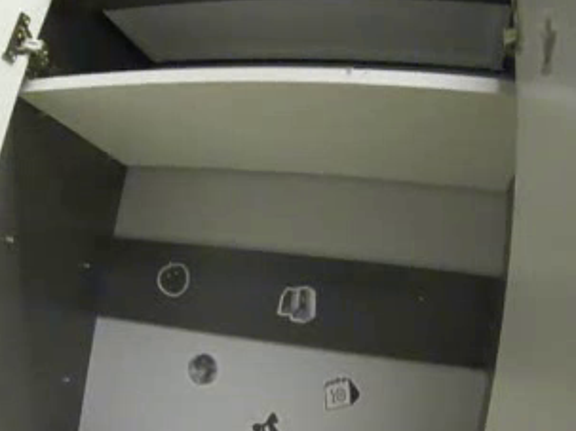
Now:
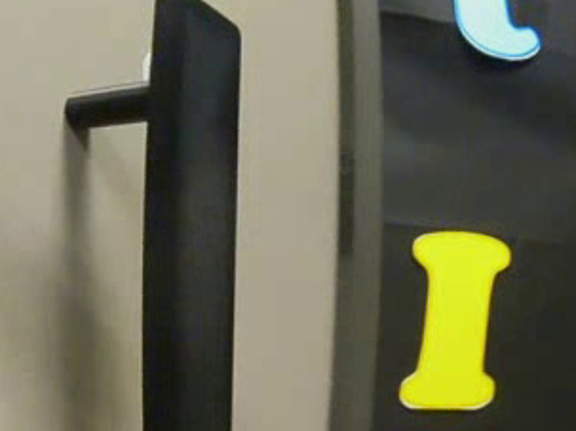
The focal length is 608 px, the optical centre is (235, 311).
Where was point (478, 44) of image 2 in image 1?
out of view
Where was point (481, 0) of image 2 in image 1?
out of view
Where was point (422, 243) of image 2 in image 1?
out of view
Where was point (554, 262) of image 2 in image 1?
out of view
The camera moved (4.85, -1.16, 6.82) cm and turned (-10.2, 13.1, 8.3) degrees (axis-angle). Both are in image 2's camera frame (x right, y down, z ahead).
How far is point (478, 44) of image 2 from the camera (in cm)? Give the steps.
In image 1: out of view, so can't triangulate
Depth by eye ~ 89.9 cm
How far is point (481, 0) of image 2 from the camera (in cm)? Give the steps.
In image 1: out of view, so can't triangulate
Depth by eye ~ 89.3 cm
